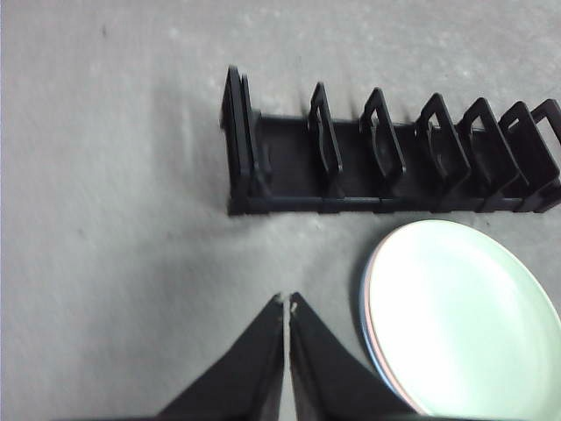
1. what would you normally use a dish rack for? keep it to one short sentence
it's normally used to hold dishes upright while they dry or are stored.
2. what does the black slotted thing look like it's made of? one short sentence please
it looks like it's made of black plastic.
3. Is the point at (102, 339) more remote from the camera than the green plate at (465, 319)? (yes/no)
No.
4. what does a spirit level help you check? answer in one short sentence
it helps you check whether a surface is perfectly horizontal or vertical.
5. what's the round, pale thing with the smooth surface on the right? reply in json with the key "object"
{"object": "plate"}
